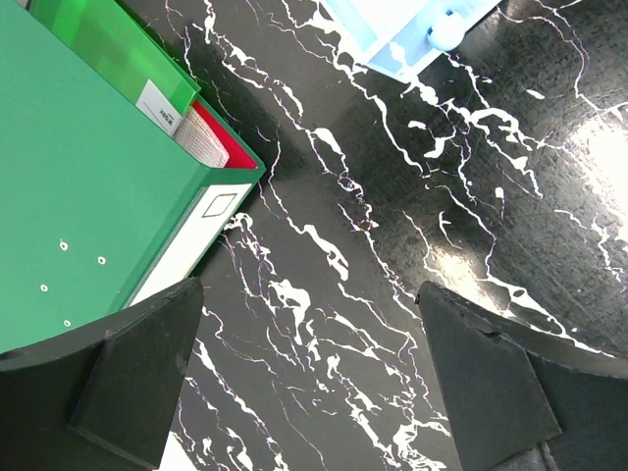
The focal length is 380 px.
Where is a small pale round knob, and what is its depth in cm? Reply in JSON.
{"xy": [445, 34], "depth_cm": 19.5}
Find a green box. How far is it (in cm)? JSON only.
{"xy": [110, 220], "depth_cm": 27.0}
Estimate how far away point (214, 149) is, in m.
0.30
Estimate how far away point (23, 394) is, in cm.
5.9
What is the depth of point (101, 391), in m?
0.08
